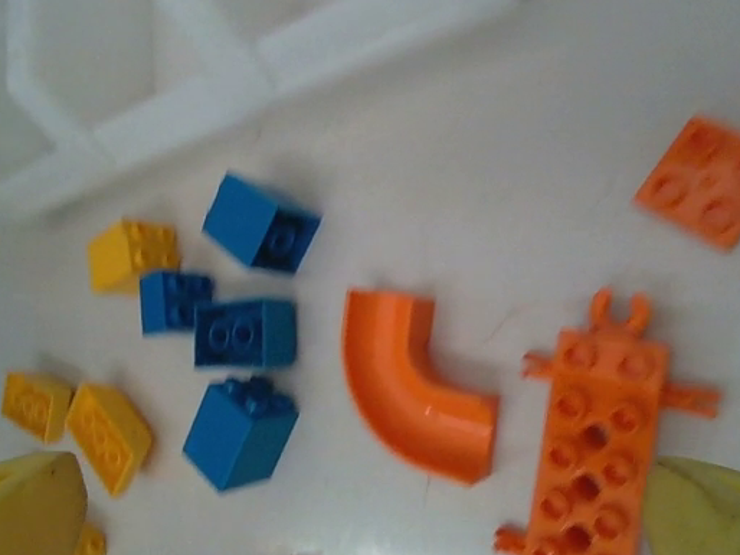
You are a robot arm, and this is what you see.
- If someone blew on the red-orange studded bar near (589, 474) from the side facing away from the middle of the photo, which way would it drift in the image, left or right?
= left
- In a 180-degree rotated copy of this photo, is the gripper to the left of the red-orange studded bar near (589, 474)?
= no
